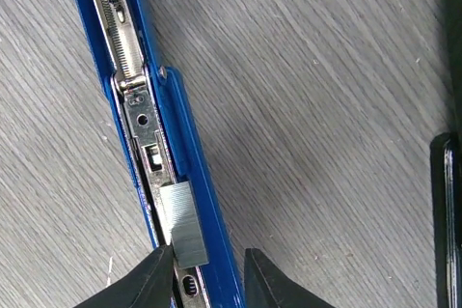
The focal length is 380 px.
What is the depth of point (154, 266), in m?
0.119
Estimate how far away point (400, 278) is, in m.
0.177
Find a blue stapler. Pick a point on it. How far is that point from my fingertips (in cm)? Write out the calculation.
Where the fingertips would meet: pixel (207, 255), depth ~ 14.9 cm
Blue stapler: pixel (146, 94), depth ~ 14.7 cm
Ahead = object depth - fingertip depth = 14.7 - 14.9 = -0.2 cm
Right of the fingertips ~ -2.4 cm
Down from the fingertips ~ -6.3 cm
Total distance = sqrt(ahead**2 + right**2 + down**2) = sqrt((-0.2)**2 + (-2.4)**2 + (-6.3)**2) = 6.7 cm
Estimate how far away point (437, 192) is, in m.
0.165
